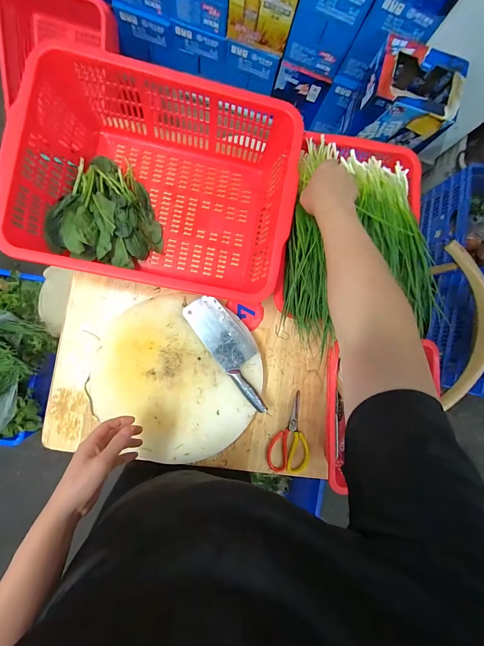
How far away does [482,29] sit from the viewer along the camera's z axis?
102.0cm

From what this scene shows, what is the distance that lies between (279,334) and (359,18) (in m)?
1.11

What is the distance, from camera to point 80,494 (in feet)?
1.25

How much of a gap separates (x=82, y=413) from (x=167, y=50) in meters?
1.45

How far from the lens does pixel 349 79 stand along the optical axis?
1081 mm

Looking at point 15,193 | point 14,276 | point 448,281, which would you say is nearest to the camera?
point 15,193

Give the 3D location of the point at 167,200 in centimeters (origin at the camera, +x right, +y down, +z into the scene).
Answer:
(-17.5, -28.7, 64.2)

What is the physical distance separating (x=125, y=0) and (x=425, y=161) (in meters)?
1.43

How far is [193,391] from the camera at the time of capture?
60.8 centimetres

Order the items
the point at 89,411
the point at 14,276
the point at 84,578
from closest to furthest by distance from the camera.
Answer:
the point at 84,578 → the point at 89,411 → the point at 14,276

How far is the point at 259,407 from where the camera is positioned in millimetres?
604

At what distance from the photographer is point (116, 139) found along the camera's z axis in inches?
24.53

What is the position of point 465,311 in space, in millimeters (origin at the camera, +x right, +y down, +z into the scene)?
(791, -42, 965)

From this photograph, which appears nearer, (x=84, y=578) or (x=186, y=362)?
(x=84, y=578)

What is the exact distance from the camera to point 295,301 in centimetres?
53.2

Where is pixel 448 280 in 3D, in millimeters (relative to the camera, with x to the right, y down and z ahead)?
(788, -163, 1041)

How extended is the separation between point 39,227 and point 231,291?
408mm

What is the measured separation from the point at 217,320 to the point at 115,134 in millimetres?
479

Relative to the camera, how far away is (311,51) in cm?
102.9

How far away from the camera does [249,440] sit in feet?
2.17

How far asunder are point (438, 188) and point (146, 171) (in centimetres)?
129.0

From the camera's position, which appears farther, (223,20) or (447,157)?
(447,157)

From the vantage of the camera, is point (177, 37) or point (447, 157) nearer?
point (177, 37)
